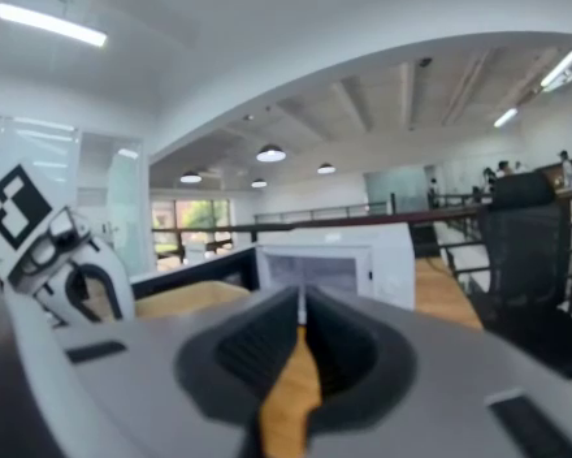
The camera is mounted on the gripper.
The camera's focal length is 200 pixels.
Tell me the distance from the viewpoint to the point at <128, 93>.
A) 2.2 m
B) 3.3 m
A)
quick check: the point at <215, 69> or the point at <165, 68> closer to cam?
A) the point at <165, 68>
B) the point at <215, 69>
B)
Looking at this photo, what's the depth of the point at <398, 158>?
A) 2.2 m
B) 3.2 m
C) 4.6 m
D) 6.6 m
C)
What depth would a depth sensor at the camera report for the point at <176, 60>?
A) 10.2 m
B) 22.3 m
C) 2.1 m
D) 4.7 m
C)
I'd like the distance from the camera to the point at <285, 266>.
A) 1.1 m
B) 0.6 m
B)
